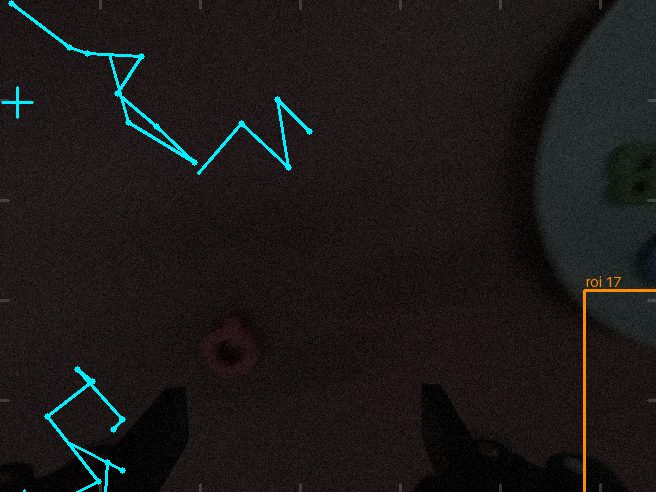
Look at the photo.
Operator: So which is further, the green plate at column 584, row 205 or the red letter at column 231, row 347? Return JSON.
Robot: {"answer": "red letter"}
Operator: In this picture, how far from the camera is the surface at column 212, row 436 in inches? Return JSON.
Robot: {"answer_in": 10.2}
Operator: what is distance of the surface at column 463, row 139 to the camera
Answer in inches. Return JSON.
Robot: {"answer_in": 8.1}
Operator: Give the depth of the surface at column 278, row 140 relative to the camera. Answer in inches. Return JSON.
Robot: {"answer_in": 8.2}
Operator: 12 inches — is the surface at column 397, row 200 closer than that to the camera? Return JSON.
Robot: {"answer": true}
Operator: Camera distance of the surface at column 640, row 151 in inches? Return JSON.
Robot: {"answer_in": 7.7}
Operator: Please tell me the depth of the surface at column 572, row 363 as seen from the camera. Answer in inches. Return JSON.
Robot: {"answer_in": 9.3}
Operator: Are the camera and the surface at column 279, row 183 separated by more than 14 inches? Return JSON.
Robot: {"answer": false}
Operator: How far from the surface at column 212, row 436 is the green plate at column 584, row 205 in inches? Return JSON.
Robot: {"answer_in": 10.3}
